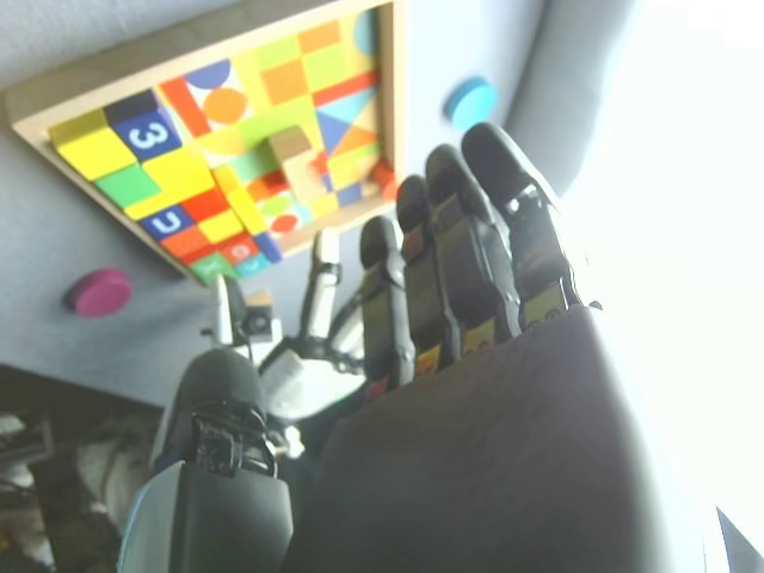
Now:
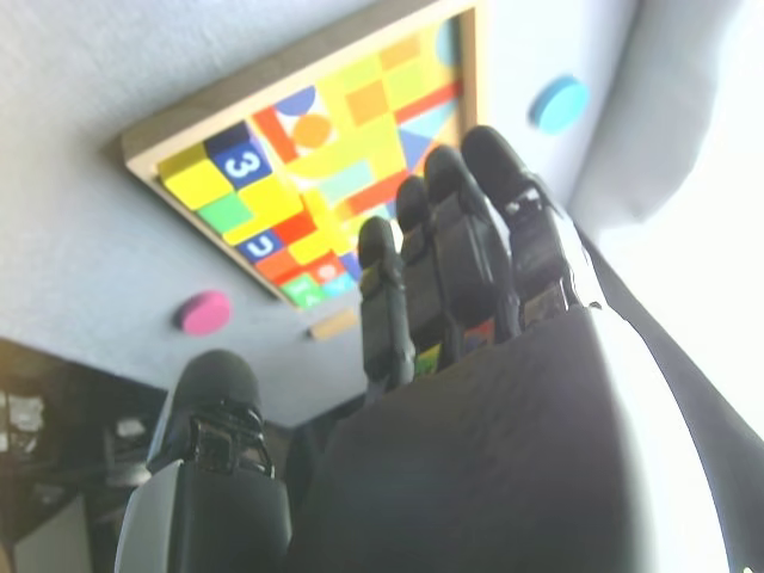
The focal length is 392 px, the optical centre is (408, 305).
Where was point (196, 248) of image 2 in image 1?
[91, 222]
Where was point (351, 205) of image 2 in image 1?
[267, 185]
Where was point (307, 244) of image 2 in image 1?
[219, 222]
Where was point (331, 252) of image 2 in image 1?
[245, 231]
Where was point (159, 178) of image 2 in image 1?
[51, 144]
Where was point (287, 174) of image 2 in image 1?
[197, 149]
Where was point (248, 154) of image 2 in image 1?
[155, 125]
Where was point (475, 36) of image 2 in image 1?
[394, 28]
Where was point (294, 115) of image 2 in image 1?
[206, 88]
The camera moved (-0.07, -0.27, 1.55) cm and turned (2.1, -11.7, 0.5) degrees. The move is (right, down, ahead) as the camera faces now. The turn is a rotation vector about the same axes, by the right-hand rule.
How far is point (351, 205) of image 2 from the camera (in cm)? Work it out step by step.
Match in image 1: (267, 185)
Lens distortion: small
Corrected for the turn = (267, 185) rotated by (-2.1, 11.7, -0.5) degrees = (352, 207)
Disparity in y = 207 - 205 = 2 px, too small to triangulate
Estimated depth: about 35.1 cm
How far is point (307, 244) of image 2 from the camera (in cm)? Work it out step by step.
Match in image 1: (219, 222)
Lens distortion: small
Corrected for the turn = (219, 222) rotated by (-2.1, 11.7, -0.5) degrees = (310, 243)
Disparity in x = 310 - 307 = 3 px, too small to triangulate
Estimated depth: about 33.2 cm
